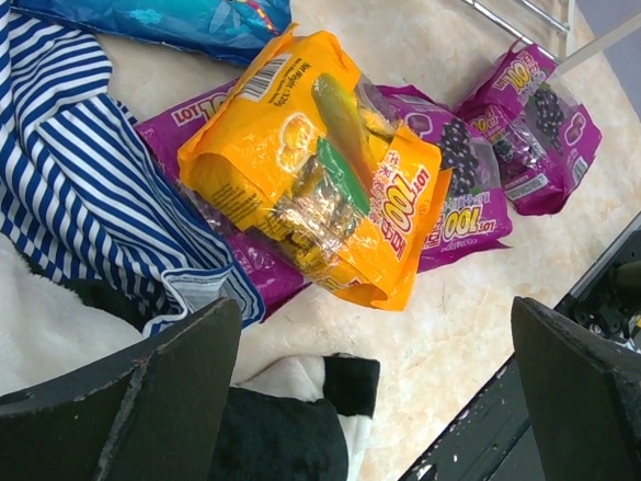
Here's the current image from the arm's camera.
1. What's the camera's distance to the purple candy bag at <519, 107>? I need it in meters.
0.472 m
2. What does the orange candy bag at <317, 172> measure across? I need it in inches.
6.4 in
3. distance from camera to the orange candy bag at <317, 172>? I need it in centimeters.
28.8 cm
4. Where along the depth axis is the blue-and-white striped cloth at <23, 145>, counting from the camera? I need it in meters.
0.295 m
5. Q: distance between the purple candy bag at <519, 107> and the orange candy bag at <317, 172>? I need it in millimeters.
274 mm
